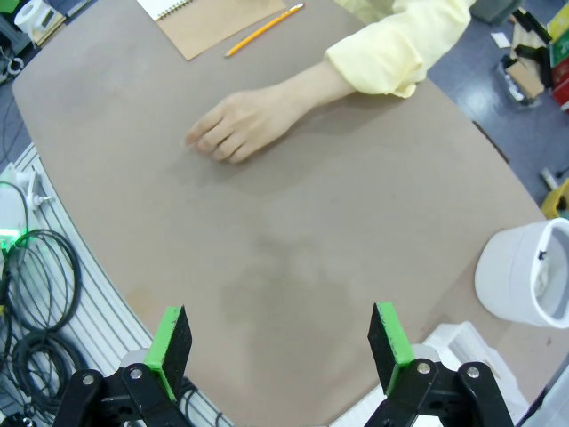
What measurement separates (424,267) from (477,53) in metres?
1.808

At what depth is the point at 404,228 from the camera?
43.8 centimetres

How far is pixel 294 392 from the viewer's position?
0.405m

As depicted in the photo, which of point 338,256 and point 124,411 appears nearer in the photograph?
point 124,411

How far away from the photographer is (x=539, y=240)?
29.9 cm

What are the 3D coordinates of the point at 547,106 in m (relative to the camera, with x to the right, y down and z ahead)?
(1.669, -0.727, 1.464)

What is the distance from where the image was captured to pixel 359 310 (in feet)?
1.382

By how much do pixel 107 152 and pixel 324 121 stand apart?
347 millimetres

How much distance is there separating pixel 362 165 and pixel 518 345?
401 millimetres

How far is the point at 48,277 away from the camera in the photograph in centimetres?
56.8

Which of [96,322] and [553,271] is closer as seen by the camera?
[553,271]

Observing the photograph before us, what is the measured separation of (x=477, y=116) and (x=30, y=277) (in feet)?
6.427

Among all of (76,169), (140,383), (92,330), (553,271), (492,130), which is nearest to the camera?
(140,383)

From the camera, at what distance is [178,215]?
44.2 cm

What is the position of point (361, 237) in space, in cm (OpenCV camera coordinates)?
(10.6, 2.2, 43.6)

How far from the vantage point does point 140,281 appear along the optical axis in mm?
429

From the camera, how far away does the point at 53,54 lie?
1.629 feet

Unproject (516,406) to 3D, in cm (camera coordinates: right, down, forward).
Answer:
(34.1, 27.2, 32.8)

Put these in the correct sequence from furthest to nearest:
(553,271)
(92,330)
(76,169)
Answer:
1. (92,330)
2. (76,169)
3. (553,271)

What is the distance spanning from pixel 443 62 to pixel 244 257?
1691 mm

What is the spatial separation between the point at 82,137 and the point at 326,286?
1.524ft

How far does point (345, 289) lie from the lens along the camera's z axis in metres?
0.426

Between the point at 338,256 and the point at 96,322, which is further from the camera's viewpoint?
the point at 96,322
